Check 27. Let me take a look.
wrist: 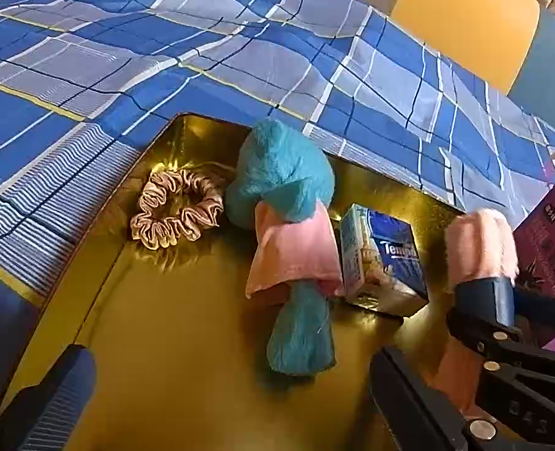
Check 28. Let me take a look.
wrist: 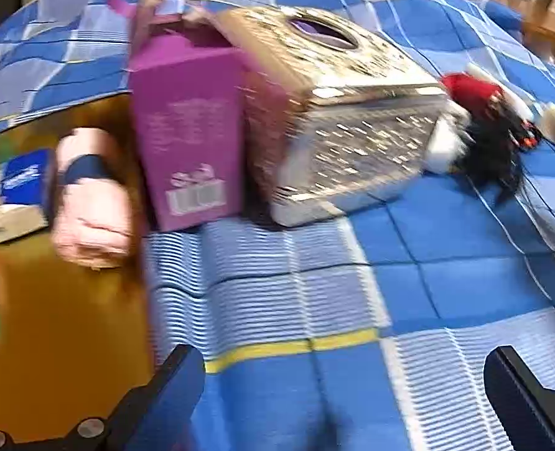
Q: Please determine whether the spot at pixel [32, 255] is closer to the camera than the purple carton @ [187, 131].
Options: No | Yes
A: No
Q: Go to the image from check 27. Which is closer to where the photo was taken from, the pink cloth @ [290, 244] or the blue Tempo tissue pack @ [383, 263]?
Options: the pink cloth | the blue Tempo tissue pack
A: the pink cloth
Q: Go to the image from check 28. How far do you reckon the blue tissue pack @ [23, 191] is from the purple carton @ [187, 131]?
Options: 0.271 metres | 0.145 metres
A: 0.145 metres
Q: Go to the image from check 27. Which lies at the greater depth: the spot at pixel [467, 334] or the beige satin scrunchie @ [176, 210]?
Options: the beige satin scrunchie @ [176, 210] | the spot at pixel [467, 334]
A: the beige satin scrunchie @ [176, 210]
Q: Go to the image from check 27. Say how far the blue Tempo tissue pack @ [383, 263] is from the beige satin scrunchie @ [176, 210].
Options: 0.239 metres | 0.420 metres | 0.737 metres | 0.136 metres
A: 0.136 metres
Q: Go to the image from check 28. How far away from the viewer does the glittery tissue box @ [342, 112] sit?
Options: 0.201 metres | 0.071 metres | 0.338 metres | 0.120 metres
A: 0.201 metres
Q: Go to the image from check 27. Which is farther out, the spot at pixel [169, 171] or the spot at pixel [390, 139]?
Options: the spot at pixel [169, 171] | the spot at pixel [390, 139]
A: the spot at pixel [390, 139]
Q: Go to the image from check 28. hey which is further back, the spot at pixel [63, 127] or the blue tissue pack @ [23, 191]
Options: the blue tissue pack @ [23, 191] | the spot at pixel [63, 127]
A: the spot at pixel [63, 127]
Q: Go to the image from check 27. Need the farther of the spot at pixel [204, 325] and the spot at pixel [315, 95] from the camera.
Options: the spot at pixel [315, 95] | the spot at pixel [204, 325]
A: the spot at pixel [315, 95]
